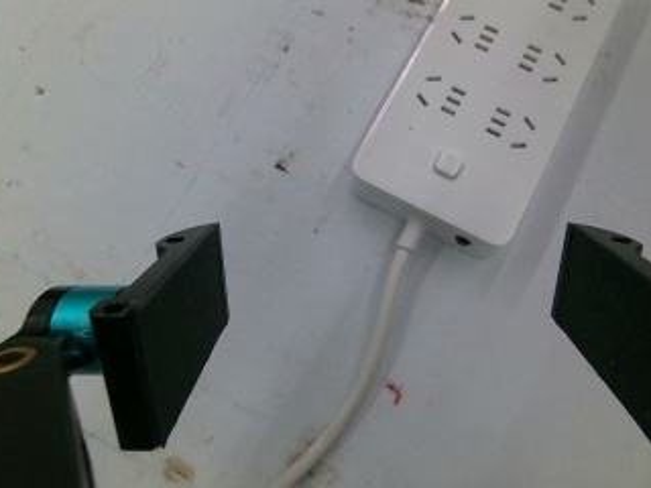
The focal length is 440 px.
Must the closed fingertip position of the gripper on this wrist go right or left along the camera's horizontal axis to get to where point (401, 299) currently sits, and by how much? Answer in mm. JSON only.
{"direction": "right", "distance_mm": 24}

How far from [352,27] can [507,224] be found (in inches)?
6.13

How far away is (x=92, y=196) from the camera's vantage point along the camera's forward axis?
0.256 m

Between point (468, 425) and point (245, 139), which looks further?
point (245, 139)

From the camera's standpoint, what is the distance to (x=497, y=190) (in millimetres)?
211

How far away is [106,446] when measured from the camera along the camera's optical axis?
0.741 ft

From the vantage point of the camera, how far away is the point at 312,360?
8.96 inches

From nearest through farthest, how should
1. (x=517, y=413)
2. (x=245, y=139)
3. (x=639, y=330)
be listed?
1. (x=639, y=330)
2. (x=517, y=413)
3. (x=245, y=139)

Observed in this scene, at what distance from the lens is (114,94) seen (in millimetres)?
270

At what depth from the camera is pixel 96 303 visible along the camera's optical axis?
81 mm

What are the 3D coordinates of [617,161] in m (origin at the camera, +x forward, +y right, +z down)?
(0.240, 0.166, -0.047)

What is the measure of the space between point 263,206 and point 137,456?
0.142 m

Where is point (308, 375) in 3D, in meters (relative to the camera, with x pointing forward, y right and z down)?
(0.226, -0.008, 0.067)

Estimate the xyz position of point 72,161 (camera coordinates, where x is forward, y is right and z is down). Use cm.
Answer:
(26.2, -14.5, -4.7)

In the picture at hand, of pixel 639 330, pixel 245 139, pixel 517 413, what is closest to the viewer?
pixel 639 330

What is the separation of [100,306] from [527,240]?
21.7 cm

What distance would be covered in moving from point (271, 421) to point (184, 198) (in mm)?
129

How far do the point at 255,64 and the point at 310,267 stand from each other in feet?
0.424

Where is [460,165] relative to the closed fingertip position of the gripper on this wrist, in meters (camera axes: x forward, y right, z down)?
(0.101, 0.050, -0.046)

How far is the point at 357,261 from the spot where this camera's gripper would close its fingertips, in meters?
0.125

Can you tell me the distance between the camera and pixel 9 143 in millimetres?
267

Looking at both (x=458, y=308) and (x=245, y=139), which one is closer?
(x=458, y=308)

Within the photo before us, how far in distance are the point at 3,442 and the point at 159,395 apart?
0.025 meters

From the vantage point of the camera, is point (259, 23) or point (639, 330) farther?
point (259, 23)

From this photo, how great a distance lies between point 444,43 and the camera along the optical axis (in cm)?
23.1

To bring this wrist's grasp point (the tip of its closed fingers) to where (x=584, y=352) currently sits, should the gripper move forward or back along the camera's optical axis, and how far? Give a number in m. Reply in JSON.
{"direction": "back", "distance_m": 0.018}

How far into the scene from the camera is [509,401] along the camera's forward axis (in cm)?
21.6
